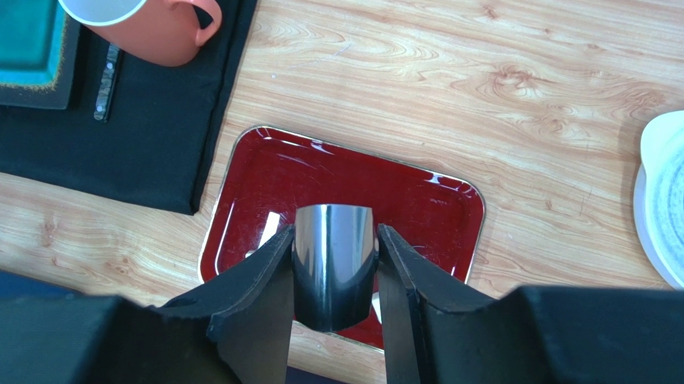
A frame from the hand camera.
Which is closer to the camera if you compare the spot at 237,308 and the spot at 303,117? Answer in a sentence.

The nearer one is the spot at 237,308.

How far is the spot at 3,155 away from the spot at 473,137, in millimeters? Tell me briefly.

~479 millimeters

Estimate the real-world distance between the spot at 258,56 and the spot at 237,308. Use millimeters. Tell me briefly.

Around 345 millimeters, point to point.

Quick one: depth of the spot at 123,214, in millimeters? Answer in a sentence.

I'd estimate 361 millimeters.

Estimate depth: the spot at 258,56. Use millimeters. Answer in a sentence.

It's roughly 365 millimeters from the lens.

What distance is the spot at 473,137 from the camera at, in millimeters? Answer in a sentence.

I'd estimate 343 millimeters.

